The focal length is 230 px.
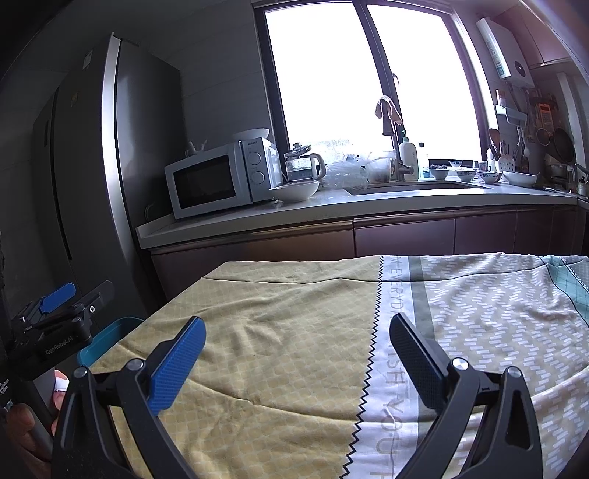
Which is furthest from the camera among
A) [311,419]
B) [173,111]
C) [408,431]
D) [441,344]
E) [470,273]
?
[173,111]

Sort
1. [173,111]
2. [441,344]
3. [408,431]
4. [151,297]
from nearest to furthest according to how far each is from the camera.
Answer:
[408,431], [441,344], [151,297], [173,111]

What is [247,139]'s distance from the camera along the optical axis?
0.81 metres

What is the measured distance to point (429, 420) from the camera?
0.12 meters

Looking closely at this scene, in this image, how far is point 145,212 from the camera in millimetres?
751

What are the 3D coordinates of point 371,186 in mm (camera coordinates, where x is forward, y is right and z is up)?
(996, 354, 327)

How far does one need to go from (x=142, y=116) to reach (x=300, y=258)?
92.8 centimetres

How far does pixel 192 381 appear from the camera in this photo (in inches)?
7.87

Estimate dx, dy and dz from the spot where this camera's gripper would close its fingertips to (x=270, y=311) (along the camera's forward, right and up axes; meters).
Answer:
(0.185, -0.038, -0.043)

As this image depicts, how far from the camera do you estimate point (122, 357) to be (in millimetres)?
228

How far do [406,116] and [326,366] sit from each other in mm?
1420

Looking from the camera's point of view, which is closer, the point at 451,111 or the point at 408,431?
the point at 408,431

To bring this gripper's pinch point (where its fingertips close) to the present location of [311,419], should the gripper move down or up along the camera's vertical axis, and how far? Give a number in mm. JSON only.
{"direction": "down", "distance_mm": 100}

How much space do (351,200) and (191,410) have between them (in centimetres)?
59.8

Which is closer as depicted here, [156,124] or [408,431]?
[408,431]

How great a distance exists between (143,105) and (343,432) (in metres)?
1.21

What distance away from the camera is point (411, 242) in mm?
609

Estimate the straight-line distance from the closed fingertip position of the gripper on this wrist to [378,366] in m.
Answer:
0.13

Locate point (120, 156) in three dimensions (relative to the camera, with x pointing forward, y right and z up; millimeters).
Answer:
(597, -660, 374)

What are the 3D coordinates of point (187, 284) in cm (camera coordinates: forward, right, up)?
(74.4, -39.2, -10.4)

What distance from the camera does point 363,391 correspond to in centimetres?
16.9

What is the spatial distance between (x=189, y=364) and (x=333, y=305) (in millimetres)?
238

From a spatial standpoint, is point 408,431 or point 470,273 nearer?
point 408,431

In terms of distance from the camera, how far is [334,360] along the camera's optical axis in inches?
8.42

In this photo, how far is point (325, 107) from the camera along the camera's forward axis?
3.575ft

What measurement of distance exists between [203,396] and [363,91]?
4.799 feet

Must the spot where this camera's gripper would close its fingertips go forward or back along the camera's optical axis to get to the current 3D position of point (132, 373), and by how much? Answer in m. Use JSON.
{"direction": "back", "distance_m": 0.072}
